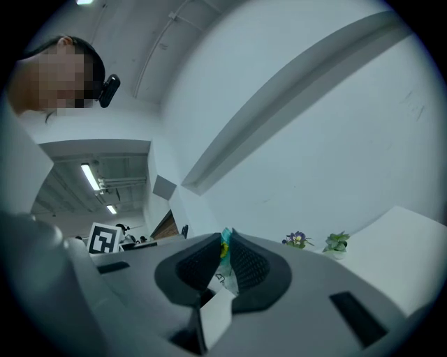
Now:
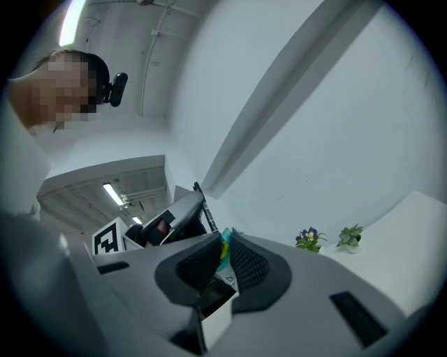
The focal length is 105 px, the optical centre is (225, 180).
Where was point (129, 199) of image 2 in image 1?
[106, 184]
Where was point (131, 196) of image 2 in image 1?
[108, 183]
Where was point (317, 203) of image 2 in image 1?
[302, 209]
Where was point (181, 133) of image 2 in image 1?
[173, 122]
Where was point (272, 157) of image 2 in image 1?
[264, 159]
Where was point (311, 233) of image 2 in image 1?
[299, 236]
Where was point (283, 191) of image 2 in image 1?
[270, 194]
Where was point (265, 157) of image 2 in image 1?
[257, 158]
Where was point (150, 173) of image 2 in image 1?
[132, 160]
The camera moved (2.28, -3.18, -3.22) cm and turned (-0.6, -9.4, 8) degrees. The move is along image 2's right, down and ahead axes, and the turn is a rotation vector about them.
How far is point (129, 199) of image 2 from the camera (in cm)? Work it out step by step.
Match in image 1: (106, 184)
Lens distortion: too large to triangulate
Depth ≈ 293.6 cm
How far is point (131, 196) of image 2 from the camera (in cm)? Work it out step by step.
Match in image 1: (108, 183)
Lens distortion: too large to triangulate
Depth ≈ 293.2 cm
